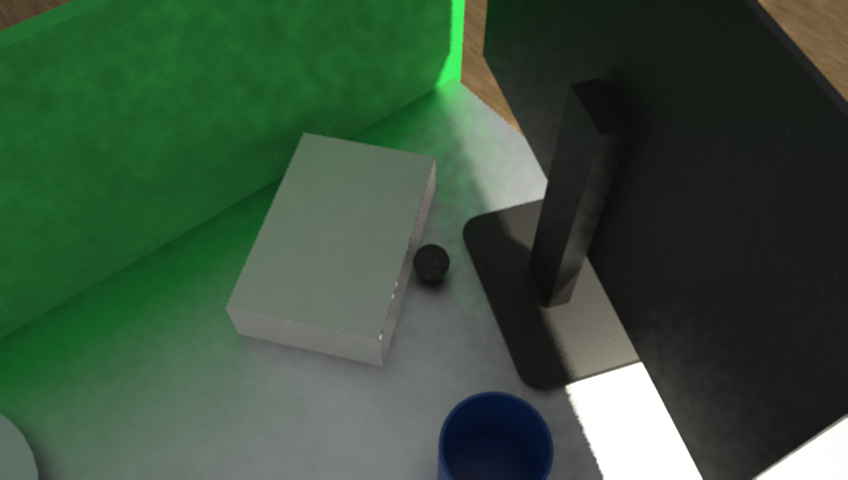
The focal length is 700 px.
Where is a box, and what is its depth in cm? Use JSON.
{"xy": [336, 249], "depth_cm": 72.1}
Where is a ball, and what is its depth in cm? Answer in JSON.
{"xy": [431, 262], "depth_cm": 73.9}
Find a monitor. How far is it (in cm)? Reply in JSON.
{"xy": [676, 218], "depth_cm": 49.1}
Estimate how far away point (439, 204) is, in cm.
82.7
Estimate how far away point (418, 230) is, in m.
0.772
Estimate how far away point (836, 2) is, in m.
2.023
